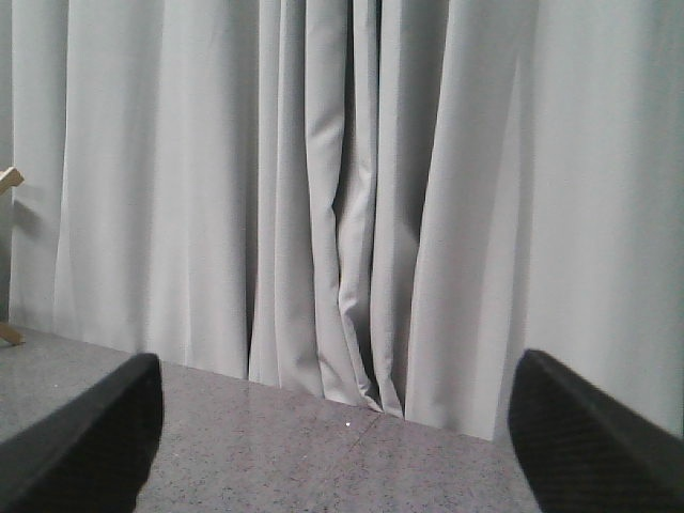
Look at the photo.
The distance between the camera and pixel column 535, row 364 comes out to 106mm.
The camera sees pixel column 186, row 77 at a depth of 710mm.
Pixel column 27, row 383 and pixel column 237, row 214 sit about 347mm from each other.
The straight-line distance between pixel column 381, row 464 and pixel column 535, row 364 is 477mm.
Straight-line distance, pixel column 186, row 77 to pixel column 237, row 83: 70mm.
Given pixel column 237, row 83 and pixel column 15, row 306, the farther one from the lens is pixel column 15, row 306.
